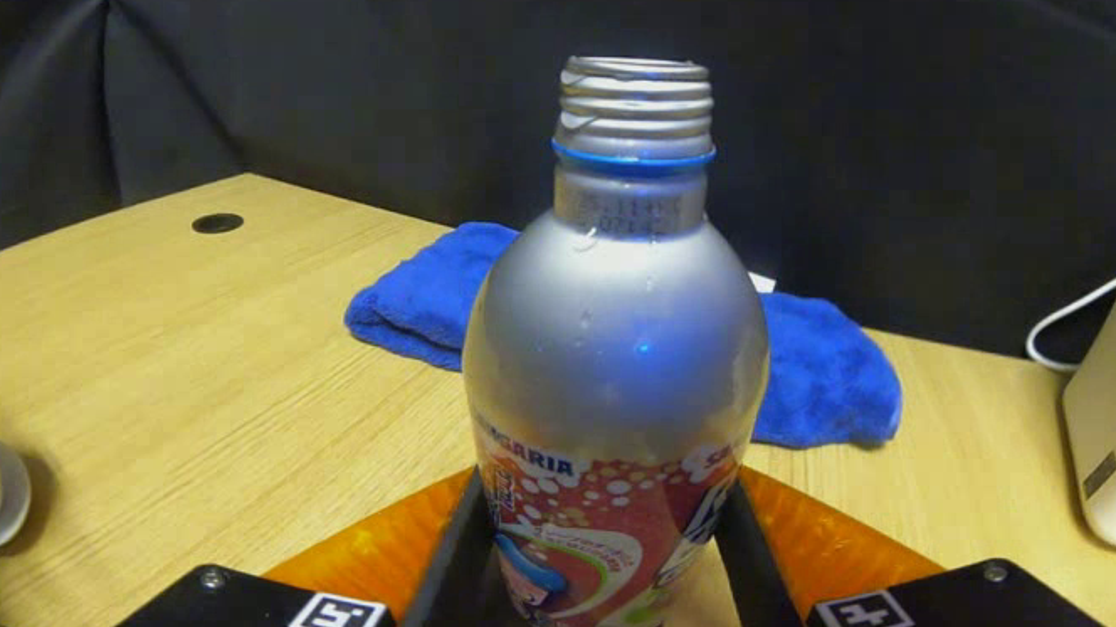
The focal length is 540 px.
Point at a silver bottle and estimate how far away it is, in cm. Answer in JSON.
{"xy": [619, 316], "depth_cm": 8.5}
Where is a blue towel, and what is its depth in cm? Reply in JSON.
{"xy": [836, 384], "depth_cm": 27.2}
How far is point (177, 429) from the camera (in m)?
0.20
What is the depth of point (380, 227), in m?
0.47
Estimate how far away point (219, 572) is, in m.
0.07
